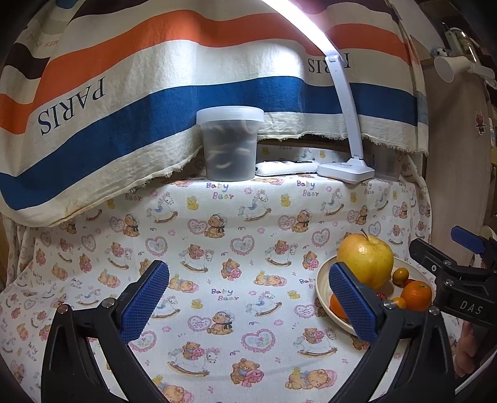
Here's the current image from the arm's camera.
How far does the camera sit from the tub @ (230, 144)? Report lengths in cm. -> 25.5
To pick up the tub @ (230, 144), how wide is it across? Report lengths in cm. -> 7.9
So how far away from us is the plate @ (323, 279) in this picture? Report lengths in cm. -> 25.1
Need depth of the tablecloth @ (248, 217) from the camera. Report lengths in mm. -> 272
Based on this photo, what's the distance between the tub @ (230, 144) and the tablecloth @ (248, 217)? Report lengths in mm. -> 106
